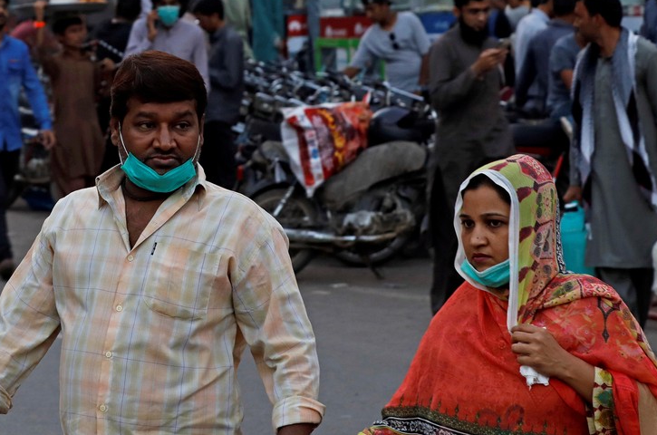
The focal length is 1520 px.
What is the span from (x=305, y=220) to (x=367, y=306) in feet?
3.60

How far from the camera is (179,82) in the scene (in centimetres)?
303

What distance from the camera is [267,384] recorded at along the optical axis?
10.0 ft

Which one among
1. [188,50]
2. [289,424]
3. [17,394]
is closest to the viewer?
[289,424]

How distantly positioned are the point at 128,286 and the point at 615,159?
4.29 metres

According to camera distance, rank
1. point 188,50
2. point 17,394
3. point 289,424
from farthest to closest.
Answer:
point 188,50, point 17,394, point 289,424

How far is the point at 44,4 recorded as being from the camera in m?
14.6

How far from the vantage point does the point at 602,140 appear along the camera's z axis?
6913mm

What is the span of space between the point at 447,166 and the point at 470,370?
4750 millimetres

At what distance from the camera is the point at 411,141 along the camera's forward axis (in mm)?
10314

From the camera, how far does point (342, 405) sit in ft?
21.9

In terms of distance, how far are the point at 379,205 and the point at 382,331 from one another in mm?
1859

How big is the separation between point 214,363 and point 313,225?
6942mm

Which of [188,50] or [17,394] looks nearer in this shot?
[17,394]

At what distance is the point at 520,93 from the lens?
35.4 feet

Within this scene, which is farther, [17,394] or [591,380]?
[17,394]

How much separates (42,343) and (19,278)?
0.14 meters

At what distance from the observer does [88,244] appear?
3.02 metres

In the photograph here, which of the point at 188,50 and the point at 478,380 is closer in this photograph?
the point at 478,380

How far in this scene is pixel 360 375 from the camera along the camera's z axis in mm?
7257

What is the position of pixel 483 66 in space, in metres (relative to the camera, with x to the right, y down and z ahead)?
(0.77, -0.75, 7.53)

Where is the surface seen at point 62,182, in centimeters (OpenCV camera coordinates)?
(-183, -24, 1052)

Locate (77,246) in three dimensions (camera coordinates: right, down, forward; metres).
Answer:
(-0.50, 0.06, 3.03)
